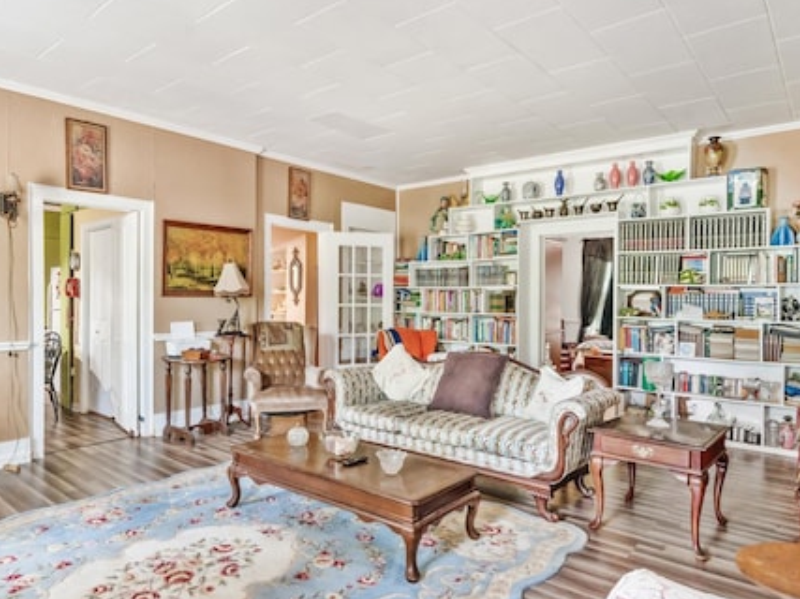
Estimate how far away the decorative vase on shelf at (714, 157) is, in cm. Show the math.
Edge pixels: (714, 135), (714, 175)
Real size ≈ 37.7 cm
Size in the image = 175 − 135 = 40 px
Focal length ≈ 550 px
Distance = focal length × real size / size in the image = 550 × 37.7 / 40 = 518.4 cm
